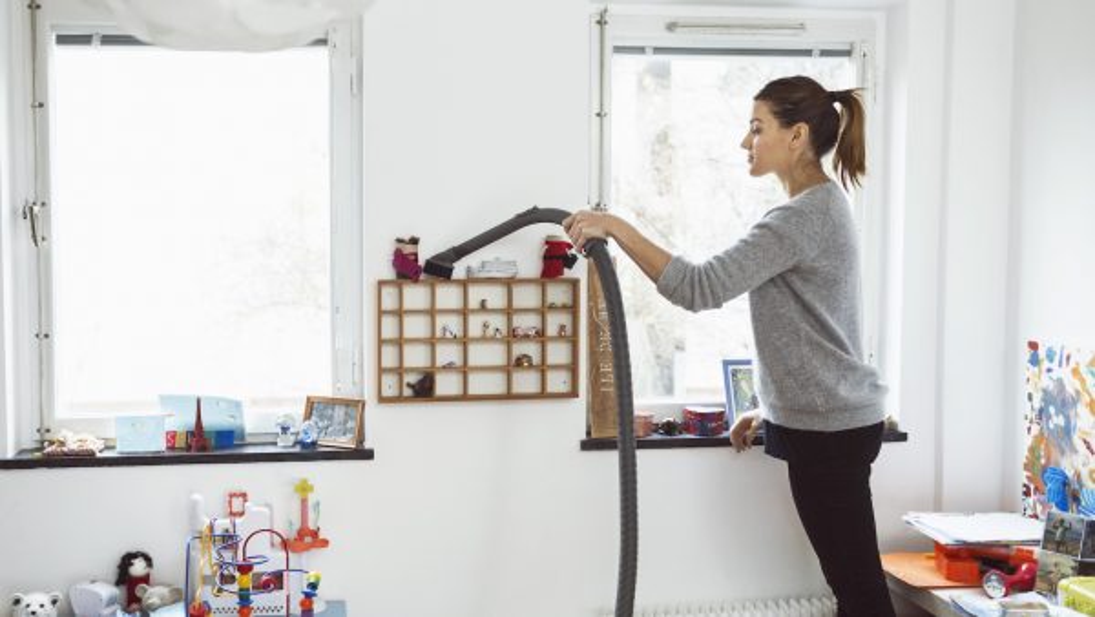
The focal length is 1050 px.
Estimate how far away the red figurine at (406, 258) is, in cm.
241.6
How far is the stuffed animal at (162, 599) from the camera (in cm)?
230.3
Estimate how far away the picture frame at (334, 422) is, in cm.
248.4
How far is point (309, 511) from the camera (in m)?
2.391
